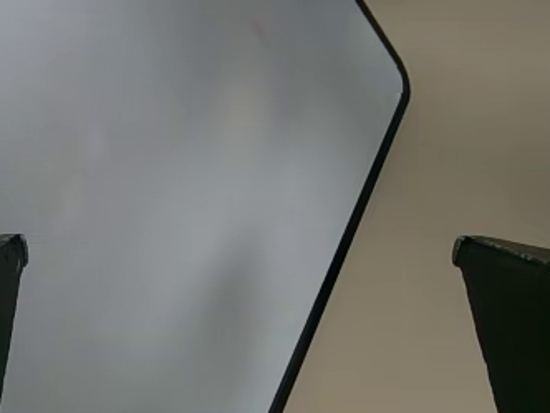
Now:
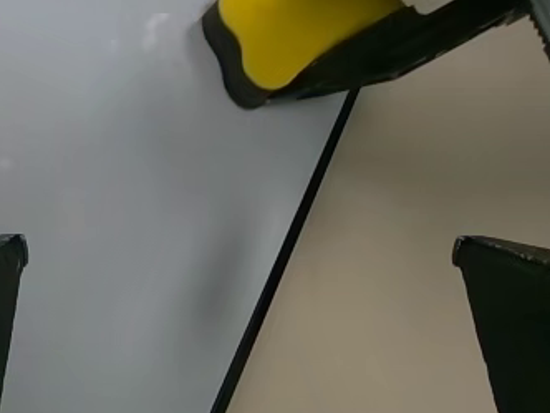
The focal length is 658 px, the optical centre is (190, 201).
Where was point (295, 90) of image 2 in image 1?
moved
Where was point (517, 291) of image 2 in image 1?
on the gripper
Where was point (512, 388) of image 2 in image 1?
on the gripper
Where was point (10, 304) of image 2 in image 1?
on the gripper
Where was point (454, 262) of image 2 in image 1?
on the gripper
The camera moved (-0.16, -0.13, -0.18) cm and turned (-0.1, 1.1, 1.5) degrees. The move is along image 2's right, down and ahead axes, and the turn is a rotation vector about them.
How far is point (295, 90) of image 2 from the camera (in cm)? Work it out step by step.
Same point in image 1: it moved, so can't triangulate
Depth ≈ 20.2 cm
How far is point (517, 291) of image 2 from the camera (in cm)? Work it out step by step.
Same point in image 1: it moves with the camera, so can't triangulate
Depth ≈ 8.6 cm
